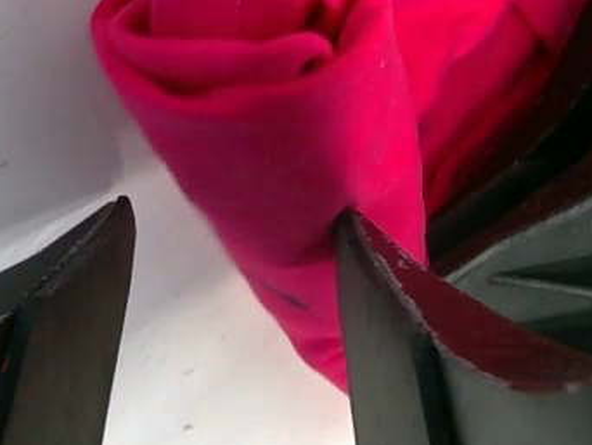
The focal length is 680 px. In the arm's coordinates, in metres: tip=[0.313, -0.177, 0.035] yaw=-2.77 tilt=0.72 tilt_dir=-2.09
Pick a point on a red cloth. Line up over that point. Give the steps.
Red cloth: pixel (341, 14)
Where the gripper would land: (227, 216)
Offset right in the image ≈ 0.021 m
Offset up in the image ≈ 0.045 m
Image right, in the arm's axes = (cos(yaw), sin(yaw)) = (cos(-2.77), sin(-2.77)) = (-0.932, -0.363)
Image up, in the arm's axes = (-sin(yaw), cos(yaw)) = (0.363, -0.932)
Move = offset right × image right + offset up × image up = 0.021 × (-0.932, -0.363) + 0.045 × (0.363, -0.932) = (-0.003, -0.050) m
Goal = tip + move = (0.313, -0.177) + (-0.003, -0.050) = (0.310, -0.227) m
Length of the move = √((-0.003)² + (-0.050)²) = 0.050 m
Lined up already (within 0.02 m)? 0.050 ≥ 0.02, so no
